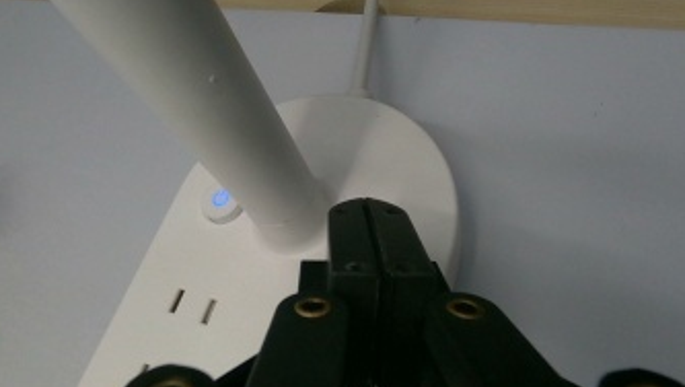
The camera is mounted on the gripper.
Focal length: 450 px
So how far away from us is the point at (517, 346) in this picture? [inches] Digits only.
2.4
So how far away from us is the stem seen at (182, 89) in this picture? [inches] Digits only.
3.1
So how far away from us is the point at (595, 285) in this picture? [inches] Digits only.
5.5
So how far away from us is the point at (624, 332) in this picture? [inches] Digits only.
5.2
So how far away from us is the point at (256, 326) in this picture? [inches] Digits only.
4.7
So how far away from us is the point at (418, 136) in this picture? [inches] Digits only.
5.8
